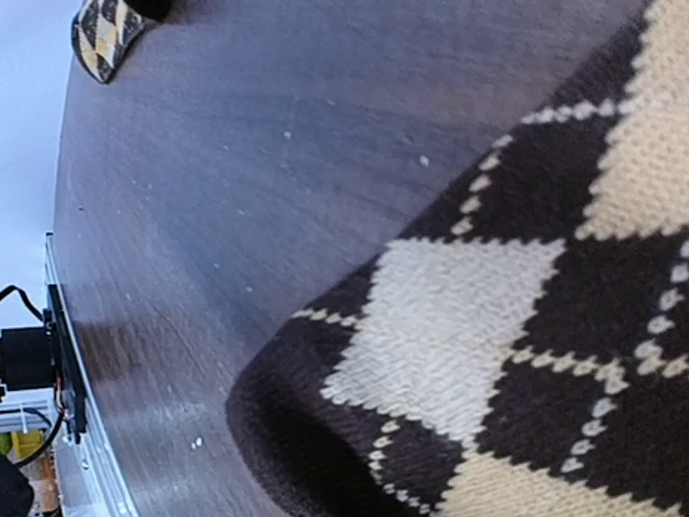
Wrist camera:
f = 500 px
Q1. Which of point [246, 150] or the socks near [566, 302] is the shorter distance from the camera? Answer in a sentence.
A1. Out of point [246, 150] and the socks near [566, 302], closest to the camera is the socks near [566, 302].

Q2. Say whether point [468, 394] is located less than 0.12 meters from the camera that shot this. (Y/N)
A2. Y.

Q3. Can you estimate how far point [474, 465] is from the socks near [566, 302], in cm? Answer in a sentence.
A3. Going straight from the socks near [566, 302] to point [474, 465] covers 3 centimeters.

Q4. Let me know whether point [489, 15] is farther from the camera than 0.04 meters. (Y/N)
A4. Y.

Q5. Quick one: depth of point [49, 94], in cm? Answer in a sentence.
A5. From where the picture was taken, point [49, 94] is about 52 centimeters away.

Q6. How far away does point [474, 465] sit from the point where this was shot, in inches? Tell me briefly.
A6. Looking through the camera, point [474, 465] is about 3 inches away.

